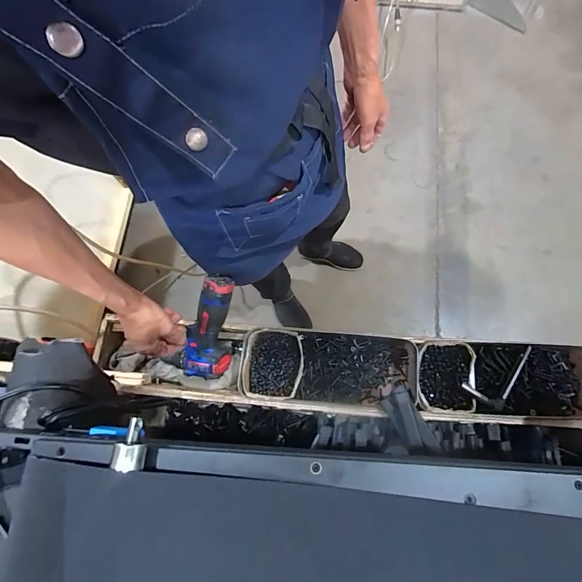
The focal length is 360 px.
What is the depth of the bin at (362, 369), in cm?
69.6
